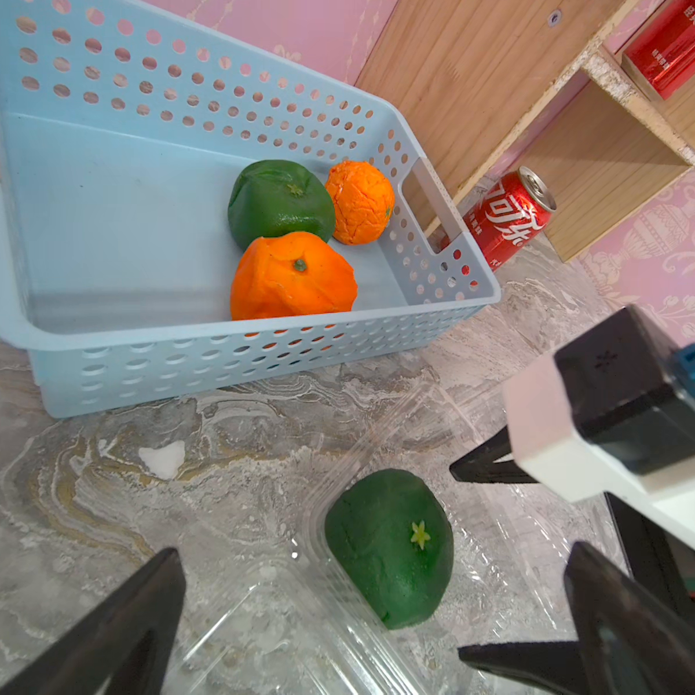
The light-blue basket @ (116, 112): how far in front of the fingers, along the direction the hand points? Report lengths in inches. Round it.
9 inches.
Determine the lateral and vertical displacement of the end effector required to align it with the light-blue basket @ (116, 112) in the end effector's frame. Report lengths in inches. Round it.
Left by 7 inches, up by 4 inches.
